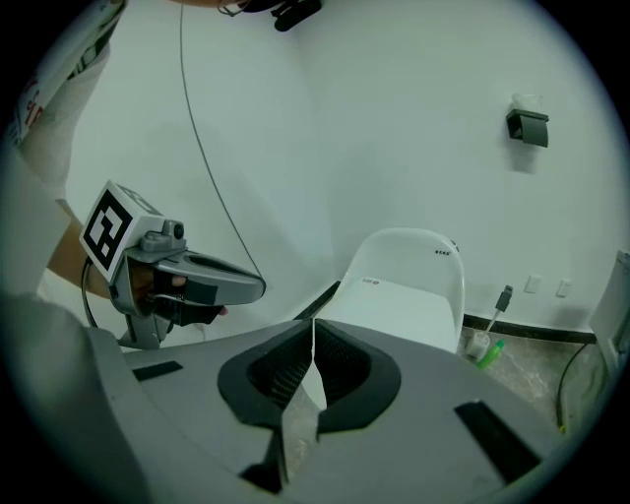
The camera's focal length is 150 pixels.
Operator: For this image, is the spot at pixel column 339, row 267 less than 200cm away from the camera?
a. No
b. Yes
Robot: b.
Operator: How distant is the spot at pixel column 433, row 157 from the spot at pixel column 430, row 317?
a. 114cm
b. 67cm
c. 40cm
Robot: b.
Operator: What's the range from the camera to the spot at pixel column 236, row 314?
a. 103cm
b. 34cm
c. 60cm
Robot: c.
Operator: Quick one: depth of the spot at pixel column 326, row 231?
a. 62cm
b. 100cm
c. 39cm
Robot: b.
